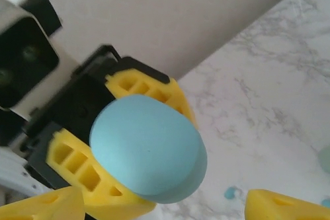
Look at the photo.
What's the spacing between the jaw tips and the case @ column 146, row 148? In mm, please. 25 mm
